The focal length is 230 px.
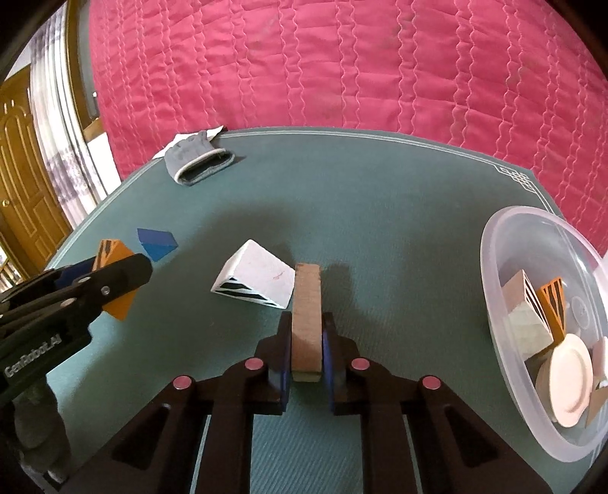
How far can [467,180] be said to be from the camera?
0.234 m

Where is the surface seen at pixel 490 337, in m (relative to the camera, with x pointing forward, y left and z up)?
(0.109, -0.120, -0.052)

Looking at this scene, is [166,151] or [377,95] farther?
[166,151]

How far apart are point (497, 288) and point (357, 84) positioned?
372 mm

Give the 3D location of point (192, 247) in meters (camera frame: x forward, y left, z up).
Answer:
(0.189, 0.099, 0.009)

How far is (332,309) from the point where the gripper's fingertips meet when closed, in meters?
0.019

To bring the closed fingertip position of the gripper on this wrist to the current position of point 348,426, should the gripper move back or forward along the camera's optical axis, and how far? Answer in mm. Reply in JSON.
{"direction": "back", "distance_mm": 37}

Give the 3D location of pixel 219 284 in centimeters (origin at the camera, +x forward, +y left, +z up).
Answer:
(14.0, 5.4, -1.7)

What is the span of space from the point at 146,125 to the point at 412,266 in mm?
690

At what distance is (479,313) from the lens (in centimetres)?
12.2

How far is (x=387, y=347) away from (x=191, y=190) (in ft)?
0.888

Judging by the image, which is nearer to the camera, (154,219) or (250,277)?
(250,277)

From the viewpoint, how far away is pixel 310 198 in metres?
0.221

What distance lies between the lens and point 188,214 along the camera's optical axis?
0.226 meters

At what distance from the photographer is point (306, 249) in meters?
0.175

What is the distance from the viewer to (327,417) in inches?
3.80

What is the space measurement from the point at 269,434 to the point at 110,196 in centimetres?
45.0

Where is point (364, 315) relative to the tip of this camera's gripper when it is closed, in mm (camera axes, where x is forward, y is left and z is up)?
(5, -34, 1)

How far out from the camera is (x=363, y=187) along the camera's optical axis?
22.6 cm

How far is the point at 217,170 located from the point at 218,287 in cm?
20.3

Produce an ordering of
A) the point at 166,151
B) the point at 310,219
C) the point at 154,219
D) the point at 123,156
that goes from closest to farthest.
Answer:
the point at 310,219, the point at 154,219, the point at 166,151, the point at 123,156

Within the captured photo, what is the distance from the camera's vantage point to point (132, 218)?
0.242 meters

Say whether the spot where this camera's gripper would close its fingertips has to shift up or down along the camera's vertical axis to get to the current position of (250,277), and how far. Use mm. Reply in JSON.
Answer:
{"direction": "up", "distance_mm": 24}

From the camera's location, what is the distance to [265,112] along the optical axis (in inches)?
15.08

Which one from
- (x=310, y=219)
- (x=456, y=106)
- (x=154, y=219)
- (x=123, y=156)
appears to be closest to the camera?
(x=310, y=219)
